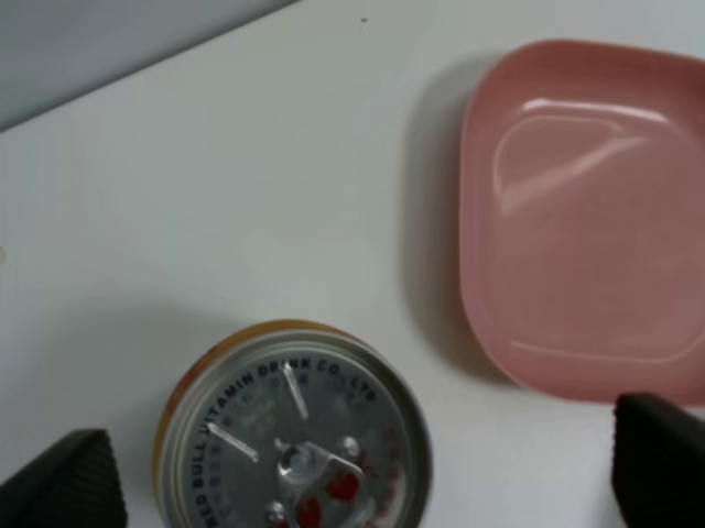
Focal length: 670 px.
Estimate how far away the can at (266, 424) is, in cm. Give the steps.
Actual span ≈ 5.7 cm
Endpoints: (158, 424), (424, 424)
Apparent span = 424 - 158 = 266 px
Distance = focal length · actual span / apparent span = 670 · 5.7 / 266 = 14.4 cm
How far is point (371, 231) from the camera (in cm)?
24.2
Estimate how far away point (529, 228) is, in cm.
25.3
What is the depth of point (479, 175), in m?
0.250
